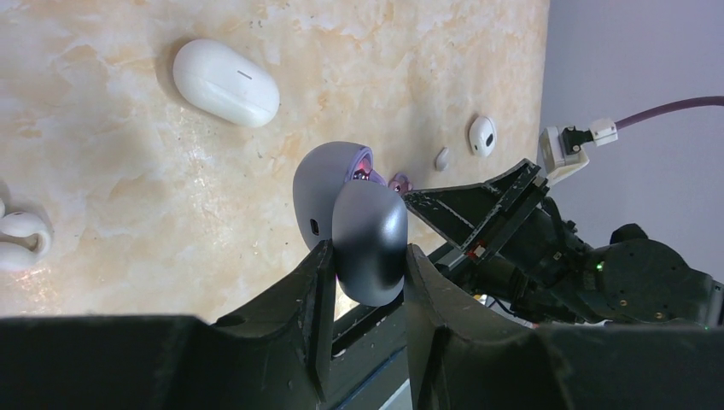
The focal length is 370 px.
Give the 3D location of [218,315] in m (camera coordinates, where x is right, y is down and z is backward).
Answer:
(-0.108, 0.080, -0.267)

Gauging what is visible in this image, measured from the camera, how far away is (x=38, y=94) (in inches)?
6.81

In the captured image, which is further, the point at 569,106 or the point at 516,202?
the point at 569,106

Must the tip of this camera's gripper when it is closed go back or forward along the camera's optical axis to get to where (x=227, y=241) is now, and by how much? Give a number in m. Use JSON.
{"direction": "forward", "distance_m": 0.111}

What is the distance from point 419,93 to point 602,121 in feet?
0.568

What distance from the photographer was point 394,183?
1.275 feet

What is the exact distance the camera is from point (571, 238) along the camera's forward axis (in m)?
0.326

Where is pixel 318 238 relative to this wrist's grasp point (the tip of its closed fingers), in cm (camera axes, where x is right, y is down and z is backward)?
(-2.0, -0.5, -0.4)

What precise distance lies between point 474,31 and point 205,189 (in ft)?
1.239

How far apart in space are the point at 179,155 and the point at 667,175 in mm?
743

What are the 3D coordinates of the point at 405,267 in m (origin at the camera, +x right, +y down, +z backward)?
(0.012, 0.020, -0.120)

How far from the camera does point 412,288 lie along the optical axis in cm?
10.3

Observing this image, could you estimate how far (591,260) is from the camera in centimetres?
28.8

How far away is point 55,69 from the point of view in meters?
0.175

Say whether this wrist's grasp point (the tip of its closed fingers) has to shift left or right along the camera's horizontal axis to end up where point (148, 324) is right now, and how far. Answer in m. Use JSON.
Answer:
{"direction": "left", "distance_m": 0.021}

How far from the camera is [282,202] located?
289 mm

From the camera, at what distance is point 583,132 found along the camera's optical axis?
329 mm

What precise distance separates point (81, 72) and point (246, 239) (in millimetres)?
139

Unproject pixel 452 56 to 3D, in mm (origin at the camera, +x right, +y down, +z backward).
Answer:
(99, -173, -428)

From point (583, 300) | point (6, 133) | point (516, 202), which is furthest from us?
point (516, 202)

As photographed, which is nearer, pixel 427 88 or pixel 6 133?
pixel 6 133

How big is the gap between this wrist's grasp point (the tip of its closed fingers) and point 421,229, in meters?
0.306

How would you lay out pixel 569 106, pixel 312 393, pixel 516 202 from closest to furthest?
pixel 312 393 < pixel 516 202 < pixel 569 106

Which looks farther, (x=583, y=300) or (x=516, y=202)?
(x=516, y=202)

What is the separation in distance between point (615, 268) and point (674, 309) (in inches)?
1.59

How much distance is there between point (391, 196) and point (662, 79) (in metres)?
0.683

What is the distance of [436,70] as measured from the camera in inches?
16.07
